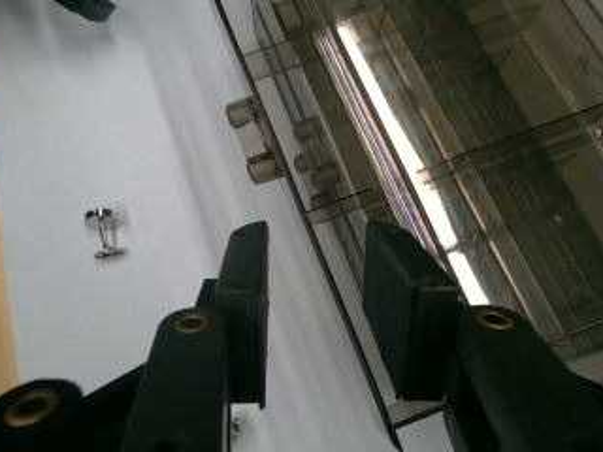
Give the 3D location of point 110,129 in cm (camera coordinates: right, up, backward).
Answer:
(-12.3, 6.2, -25.7)

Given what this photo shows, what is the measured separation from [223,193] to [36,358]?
14.0 centimetres

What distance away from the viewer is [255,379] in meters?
0.08

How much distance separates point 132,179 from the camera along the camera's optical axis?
0.813 ft

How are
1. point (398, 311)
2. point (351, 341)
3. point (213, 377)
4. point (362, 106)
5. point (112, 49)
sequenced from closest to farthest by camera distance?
point (213, 377)
point (398, 311)
point (362, 106)
point (351, 341)
point (112, 49)

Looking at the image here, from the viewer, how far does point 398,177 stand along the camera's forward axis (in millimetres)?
140

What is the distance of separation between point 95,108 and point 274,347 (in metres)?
0.19

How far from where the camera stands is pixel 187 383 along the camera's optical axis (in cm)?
5.5

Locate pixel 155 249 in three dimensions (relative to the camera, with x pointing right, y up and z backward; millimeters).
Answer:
(-86, -14, -236)

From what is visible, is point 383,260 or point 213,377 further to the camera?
point 383,260

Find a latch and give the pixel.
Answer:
(253,140)

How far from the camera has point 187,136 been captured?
0.839ft

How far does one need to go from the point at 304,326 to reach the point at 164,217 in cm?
10.4

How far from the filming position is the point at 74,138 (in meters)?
0.26

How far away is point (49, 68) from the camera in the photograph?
26.9 centimetres

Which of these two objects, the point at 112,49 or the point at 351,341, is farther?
the point at 112,49

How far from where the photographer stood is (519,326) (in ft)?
0.23

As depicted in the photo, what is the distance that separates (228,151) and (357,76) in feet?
0.40
